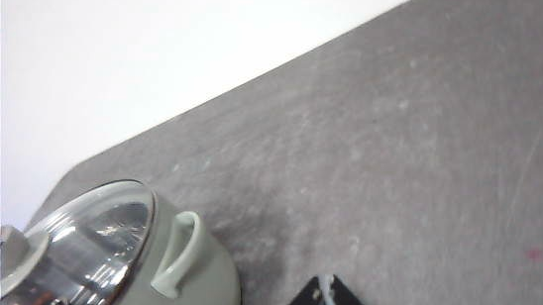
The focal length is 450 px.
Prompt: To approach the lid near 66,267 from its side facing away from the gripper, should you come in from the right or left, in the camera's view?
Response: left

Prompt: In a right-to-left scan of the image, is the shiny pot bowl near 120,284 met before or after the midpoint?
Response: after

